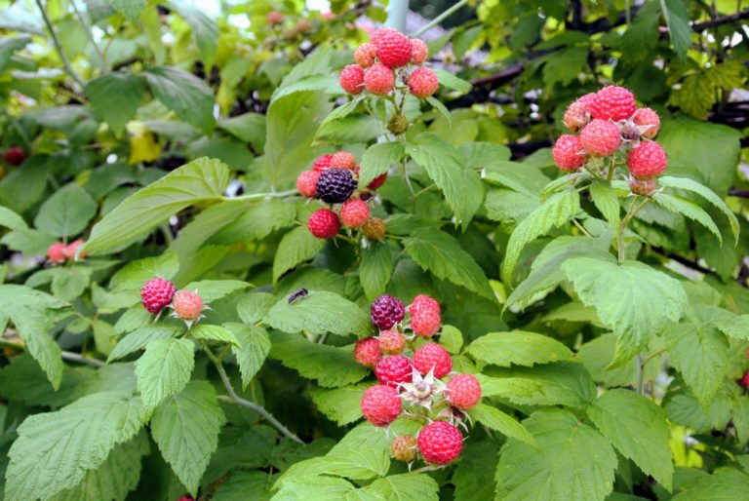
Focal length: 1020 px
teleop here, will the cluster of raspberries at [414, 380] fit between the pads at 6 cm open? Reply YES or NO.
YES

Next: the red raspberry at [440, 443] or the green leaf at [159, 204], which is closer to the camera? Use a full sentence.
Of the two, the red raspberry at [440, 443] and the green leaf at [159, 204], the one nearest the camera is the red raspberry.

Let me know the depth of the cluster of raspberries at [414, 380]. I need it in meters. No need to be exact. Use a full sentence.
Looking through the camera, the cluster of raspberries at [414, 380] is about 0.30 m away.

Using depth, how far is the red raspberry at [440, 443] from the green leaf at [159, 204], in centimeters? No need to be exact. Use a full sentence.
In the real scene, the red raspberry at [440, 443] and the green leaf at [159, 204] are separated by 16 cm, point to point.

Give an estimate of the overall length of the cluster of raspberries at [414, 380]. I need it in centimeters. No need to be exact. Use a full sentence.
Measured end to end, the cluster of raspberries at [414, 380] is approximately 5 cm.

